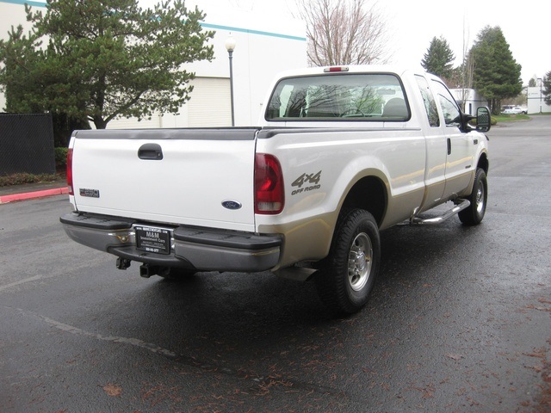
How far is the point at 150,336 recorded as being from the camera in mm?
4203

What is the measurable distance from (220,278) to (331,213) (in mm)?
1971

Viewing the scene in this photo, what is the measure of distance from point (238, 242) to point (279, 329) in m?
1.08

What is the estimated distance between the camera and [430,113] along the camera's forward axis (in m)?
5.90

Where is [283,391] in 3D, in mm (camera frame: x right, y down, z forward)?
(50, 1123, 3322)

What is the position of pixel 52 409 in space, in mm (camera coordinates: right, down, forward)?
(-1300, 1184, 3191)

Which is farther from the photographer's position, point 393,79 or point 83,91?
point 83,91

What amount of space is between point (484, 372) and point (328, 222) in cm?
143

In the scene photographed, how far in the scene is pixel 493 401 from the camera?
3.14 m

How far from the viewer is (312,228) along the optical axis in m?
3.87

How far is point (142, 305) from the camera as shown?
193 inches

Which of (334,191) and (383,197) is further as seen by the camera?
(383,197)

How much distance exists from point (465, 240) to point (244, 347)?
3.99 m

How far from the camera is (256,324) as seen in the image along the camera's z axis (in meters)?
4.40

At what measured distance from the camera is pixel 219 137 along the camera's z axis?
361 centimetres

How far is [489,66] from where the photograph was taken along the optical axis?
73812mm

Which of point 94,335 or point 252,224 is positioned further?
point 94,335

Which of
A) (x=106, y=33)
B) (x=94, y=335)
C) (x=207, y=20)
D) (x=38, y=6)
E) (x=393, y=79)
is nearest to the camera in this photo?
(x=94, y=335)

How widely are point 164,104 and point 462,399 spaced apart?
16.1m

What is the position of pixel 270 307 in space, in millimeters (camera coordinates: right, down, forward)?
(-41, 884, 4773)

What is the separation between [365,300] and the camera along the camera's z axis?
4.59 meters

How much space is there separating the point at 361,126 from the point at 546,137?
97.1ft

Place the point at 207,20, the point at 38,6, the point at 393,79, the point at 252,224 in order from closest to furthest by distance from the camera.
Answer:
1. the point at 252,224
2. the point at 393,79
3. the point at 38,6
4. the point at 207,20
